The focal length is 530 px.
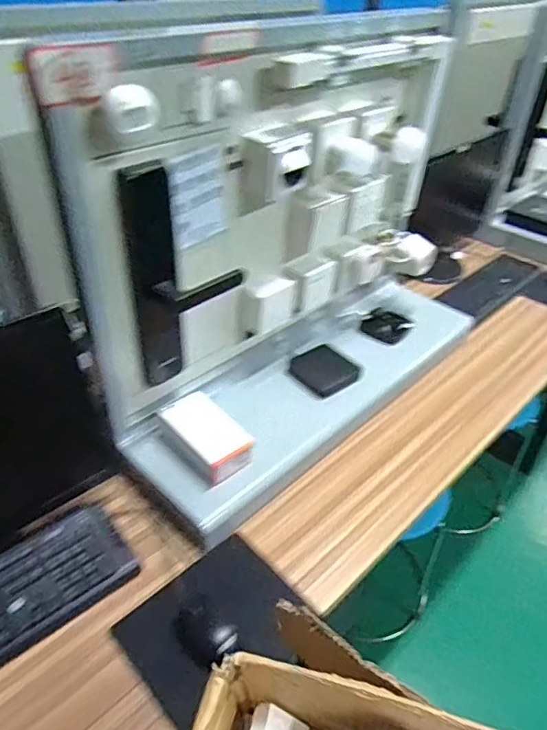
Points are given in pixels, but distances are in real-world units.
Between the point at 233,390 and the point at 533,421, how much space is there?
40.03 inches

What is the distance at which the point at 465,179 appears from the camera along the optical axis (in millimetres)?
1685

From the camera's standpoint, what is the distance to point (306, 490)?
0.945 meters

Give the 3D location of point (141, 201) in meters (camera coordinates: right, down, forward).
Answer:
(-0.186, -0.231, 0.745)

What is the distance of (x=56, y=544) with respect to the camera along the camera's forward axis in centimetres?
80.3

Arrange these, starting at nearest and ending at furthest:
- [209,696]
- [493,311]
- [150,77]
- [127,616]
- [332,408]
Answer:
1. [209,696]
2. [150,77]
3. [127,616]
4. [332,408]
5. [493,311]

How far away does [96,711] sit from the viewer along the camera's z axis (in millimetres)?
663

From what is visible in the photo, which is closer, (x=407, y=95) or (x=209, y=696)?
(x=209, y=696)

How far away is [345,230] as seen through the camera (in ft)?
3.543

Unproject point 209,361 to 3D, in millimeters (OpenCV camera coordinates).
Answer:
(-123, -6, 1015)

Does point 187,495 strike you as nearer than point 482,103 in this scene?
Yes

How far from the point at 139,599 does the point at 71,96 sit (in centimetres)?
67.0

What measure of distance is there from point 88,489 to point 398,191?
0.884m

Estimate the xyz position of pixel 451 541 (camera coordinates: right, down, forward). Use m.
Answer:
(0.616, 0.611, 1.835)

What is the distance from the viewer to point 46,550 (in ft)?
2.603

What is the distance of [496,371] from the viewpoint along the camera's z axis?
4.095ft

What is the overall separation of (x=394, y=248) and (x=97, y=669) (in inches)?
38.11

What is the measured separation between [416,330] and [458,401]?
188 millimetres

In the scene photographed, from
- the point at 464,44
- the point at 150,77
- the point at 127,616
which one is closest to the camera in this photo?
the point at 150,77

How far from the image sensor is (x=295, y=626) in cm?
55.1

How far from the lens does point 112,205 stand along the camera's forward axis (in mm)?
717

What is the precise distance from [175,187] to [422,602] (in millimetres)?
1398

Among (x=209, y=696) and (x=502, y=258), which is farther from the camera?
(x=502, y=258)
